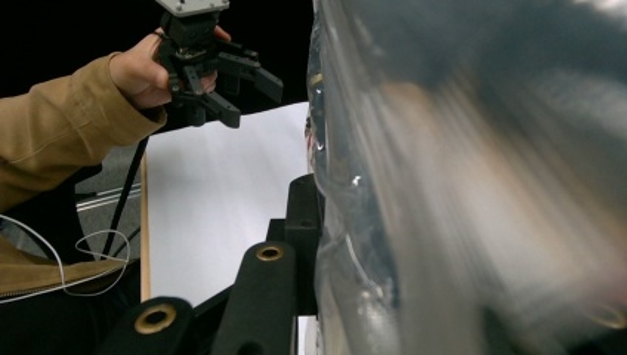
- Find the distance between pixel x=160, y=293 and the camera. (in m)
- Depth: 0.373 metres.
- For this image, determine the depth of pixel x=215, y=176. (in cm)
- It's about 50.9 centimetres away.
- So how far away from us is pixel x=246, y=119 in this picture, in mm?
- Roughly 619 millimetres.
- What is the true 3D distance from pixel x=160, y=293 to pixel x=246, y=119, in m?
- approx 0.353 metres
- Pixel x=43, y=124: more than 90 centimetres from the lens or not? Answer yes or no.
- no
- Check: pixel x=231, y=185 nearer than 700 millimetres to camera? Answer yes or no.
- yes
